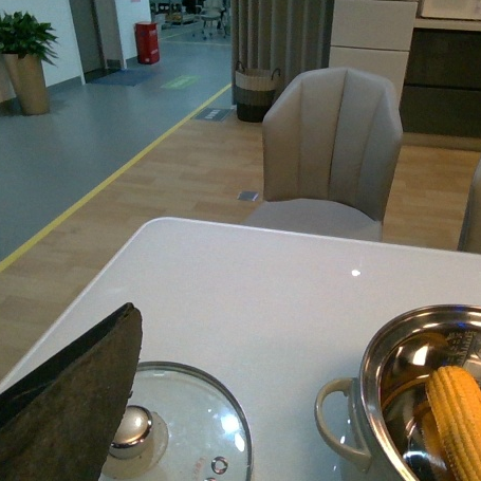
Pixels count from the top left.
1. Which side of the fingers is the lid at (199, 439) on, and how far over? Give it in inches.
Best guess: 3.5 inches left.
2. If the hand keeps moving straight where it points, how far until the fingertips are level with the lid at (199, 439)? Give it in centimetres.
Estimated 20.2 centimetres.
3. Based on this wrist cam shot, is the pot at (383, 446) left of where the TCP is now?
No
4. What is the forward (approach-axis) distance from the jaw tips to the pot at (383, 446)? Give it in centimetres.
11.4 centimetres or so.
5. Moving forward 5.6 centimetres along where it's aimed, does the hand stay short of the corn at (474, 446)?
Yes
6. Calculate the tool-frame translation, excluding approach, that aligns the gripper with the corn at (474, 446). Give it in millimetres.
Move the gripper 140 millimetres right and 224 millimetres down.
